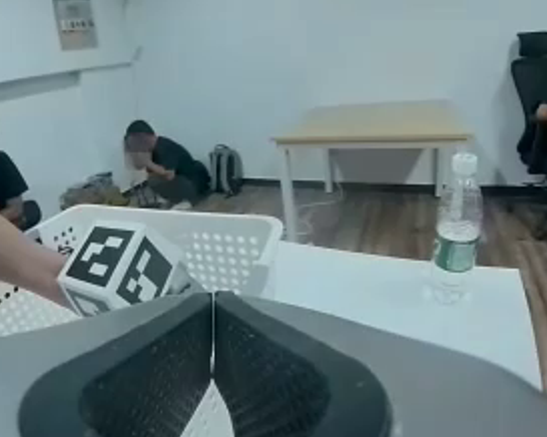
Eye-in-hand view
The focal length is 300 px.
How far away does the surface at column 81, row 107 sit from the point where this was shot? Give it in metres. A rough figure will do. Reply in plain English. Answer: Close to 2.4 m.
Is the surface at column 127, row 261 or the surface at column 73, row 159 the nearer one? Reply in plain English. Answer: The surface at column 127, row 261 is nearer.
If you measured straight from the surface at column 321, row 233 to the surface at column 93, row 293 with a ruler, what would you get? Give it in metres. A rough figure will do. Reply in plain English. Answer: Estimated: 2.0 m.
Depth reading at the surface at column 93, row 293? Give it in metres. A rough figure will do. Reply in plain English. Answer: Roughly 0.2 m.
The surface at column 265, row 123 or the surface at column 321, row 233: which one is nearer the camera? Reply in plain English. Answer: the surface at column 321, row 233
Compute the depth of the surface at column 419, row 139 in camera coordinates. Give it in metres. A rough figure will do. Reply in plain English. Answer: The depth is 1.4 m.
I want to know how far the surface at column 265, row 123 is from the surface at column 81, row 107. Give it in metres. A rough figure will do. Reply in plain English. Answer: Looks like 1.8 m.
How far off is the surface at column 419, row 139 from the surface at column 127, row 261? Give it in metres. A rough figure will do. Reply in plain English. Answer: Looks like 1.5 m.
